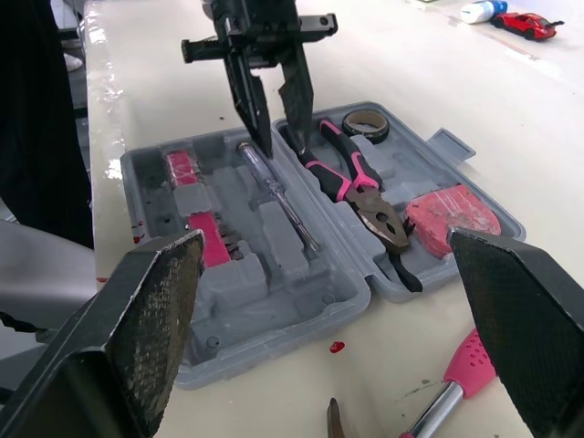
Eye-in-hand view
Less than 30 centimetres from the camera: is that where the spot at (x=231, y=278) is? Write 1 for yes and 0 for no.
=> 1
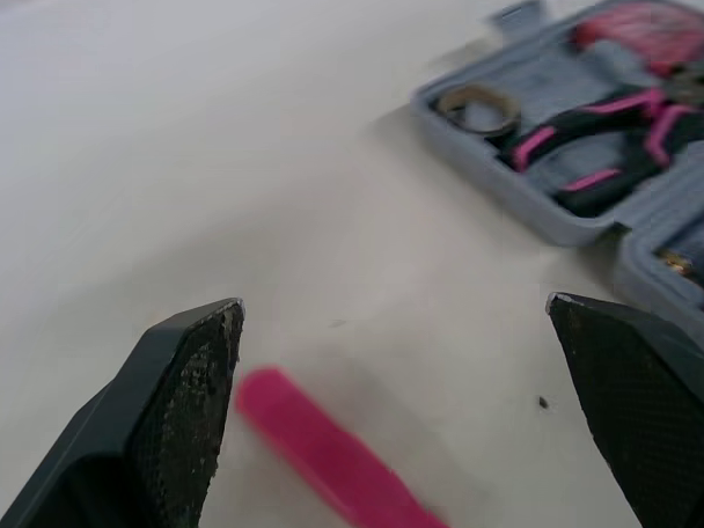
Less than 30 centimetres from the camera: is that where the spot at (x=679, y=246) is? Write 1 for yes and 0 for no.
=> 1
